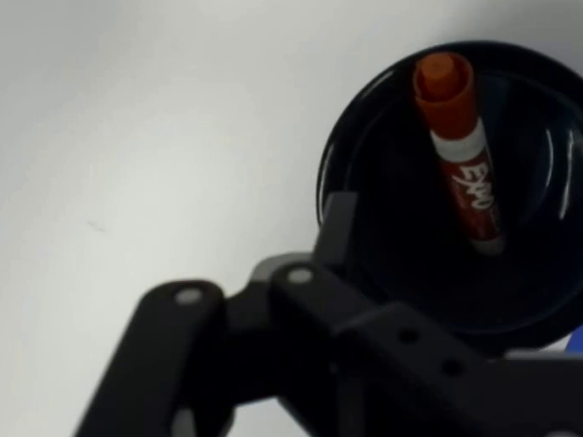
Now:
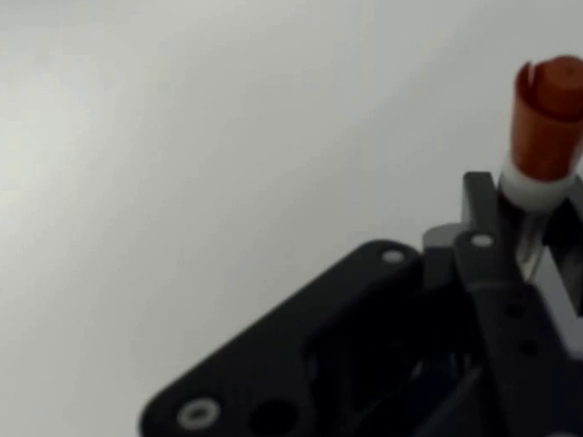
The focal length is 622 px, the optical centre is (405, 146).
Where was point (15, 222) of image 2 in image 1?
[91, 158]
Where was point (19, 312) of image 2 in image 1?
[131, 241]
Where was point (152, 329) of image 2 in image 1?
[251, 215]
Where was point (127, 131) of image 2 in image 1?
[148, 31]
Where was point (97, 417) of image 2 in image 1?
hidden
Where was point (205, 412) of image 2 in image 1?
on the gripper
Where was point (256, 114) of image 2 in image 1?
out of view
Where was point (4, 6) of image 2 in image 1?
out of view
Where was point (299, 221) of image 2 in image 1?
[343, 54]
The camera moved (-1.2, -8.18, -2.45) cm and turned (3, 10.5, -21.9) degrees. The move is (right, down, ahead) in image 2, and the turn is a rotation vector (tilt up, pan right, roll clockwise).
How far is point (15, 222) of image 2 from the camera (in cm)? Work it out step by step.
Same point in image 1: (91, 158)
Lens distortion: small
Without the rotation = (91, 158) rotated by (-3, -10.5, 21.9) degrees = (-50, 38)
Disparity in y = 38 − 222 = -184 px
Pixels from centre = 38 − 146 = -108 px
Depth = (focal length × move down − pixels from centre × move ahead) ÷ disparity = (622 × (-8.18) − (-108) × (-2.45)) ÷ (-184) = (-5087.96 − 264.6) ÷ (-184) = -5352.56 ÷ (-184) = 29.1 cm
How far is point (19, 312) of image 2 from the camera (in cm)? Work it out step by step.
Same point in image 1: (131, 241)
Lens distortion: small
Without the rotation = (131, 241) rotated by (-3, -10.5, 21.9) degrees = (-43, 141)
Disparity in y = 141 − 312 = -171 px
Pixels from centre = 141 − 146 = -5 px
Depth = (focal length × move down − pixels from centre × move ahead) ÷ disparity = (622 × (-8.18) − (-5) × (-2.45)) ÷ (-171) = (-5087.96 − 12.25) ÷ (-171) = -5100.21 ÷ (-171) = 29.8 cm
